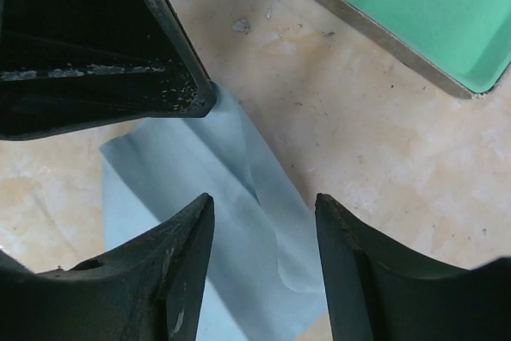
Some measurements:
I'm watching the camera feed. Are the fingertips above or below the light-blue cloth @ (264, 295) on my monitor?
The fingertips appear above the light-blue cloth @ (264, 295) in the image.

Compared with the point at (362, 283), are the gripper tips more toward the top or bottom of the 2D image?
The gripper tips are closer to the top edge than the point at (362, 283).

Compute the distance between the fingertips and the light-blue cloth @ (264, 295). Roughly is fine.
The straight-line distance between the gripper tips and the light-blue cloth is 6 cm.

